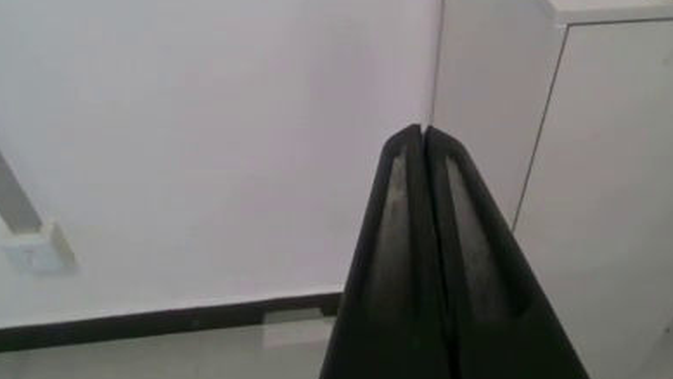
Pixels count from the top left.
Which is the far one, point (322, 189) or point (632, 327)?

Of point (322, 189) and point (632, 327), the one with the larger depth is point (322, 189).

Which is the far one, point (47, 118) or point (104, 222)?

Of point (47, 118) and point (104, 222), the one with the larger depth is point (104, 222).

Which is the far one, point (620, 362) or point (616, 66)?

Of point (620, 362) and point (616, 66), the one with the larger depth is point (620, 362).

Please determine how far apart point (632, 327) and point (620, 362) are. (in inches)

The segment joining point (632, 327) and point (620, 362) has a length of 4.1 in.

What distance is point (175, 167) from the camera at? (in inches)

Point (175, 167) appears at a camera distance of 32.9 in.

